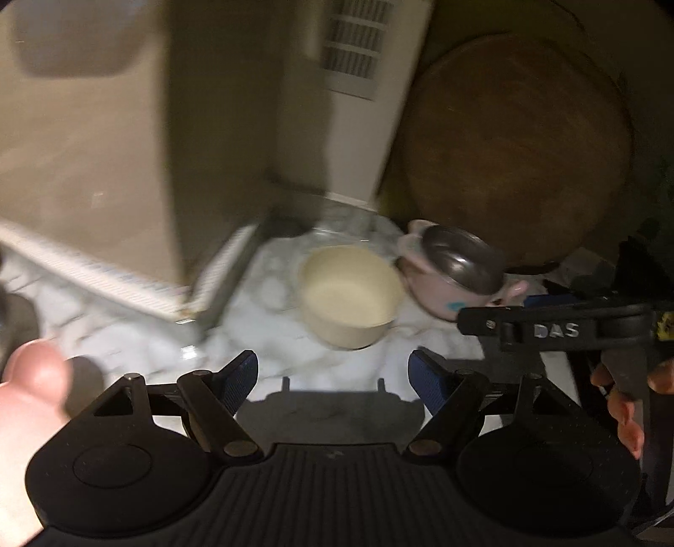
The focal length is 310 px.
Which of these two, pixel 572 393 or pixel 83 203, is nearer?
pixel 83 203

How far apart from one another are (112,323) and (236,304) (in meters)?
0.148

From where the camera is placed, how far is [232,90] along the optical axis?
0.730 ft

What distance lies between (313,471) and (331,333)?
0.251 meters

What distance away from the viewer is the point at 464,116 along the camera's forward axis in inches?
12.71

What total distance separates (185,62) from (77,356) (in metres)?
0.294

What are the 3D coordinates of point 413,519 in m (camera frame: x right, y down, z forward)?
(0.013, 0.040, 0.040)

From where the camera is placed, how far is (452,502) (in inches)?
1.67

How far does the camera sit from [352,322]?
0.355 m

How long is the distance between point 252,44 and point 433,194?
0.300 m

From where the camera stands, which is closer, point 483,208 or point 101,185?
point 101,185

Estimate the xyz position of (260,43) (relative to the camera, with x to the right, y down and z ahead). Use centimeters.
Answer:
(-6.7, -22.2, 23.0)

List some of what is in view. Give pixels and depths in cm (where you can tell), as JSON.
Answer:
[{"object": "pink bear-eared plate", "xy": [28, 378]}, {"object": "round brown board", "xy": [519, 143], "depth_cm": 32.9}]

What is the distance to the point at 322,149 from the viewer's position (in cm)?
39.8

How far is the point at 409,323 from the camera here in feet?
1.228

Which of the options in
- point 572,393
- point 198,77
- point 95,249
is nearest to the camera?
point 198,77

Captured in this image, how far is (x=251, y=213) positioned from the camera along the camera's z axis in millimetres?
368

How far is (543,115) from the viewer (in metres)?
0.292
